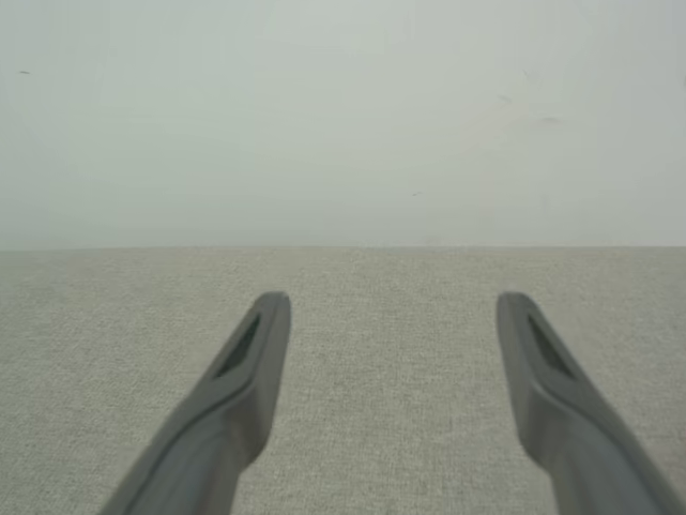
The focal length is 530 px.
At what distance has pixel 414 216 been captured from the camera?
694mm

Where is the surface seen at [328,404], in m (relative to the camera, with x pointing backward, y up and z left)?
(-0.320, -0.090, 0.009)

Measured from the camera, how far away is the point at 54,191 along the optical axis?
0.78 metres

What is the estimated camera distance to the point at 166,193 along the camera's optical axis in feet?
2.44

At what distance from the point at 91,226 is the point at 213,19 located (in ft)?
1.18

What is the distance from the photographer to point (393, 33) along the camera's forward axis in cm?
59.4

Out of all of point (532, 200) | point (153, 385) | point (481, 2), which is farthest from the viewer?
point (532, 200)

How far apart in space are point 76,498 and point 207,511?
268 millimetres

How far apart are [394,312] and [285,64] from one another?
37.1 centimetres

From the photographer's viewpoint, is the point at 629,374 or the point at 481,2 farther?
the point at 481,2

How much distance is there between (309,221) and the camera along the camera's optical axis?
0.72m

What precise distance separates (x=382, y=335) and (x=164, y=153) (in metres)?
0.47

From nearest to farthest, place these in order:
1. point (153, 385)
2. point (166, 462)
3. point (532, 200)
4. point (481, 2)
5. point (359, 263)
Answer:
1. point (166, 462)
2. point (153, 385)
3. point (359, 263)
4. point (481, 2)
5. point (532, 200)

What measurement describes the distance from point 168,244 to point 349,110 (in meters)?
0.34

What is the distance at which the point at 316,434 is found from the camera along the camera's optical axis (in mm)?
299

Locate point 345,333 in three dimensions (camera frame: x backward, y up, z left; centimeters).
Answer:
(-38.0, -5.5, -0.2)

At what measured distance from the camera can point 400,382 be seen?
328 mm

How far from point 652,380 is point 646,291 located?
110mm

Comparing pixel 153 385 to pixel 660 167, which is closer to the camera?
pixel 153 385

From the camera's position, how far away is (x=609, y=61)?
562mm

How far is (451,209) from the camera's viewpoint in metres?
0.68

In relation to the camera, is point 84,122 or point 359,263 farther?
point 84,122

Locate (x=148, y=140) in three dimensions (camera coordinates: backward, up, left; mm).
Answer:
(-712, 152, 252)
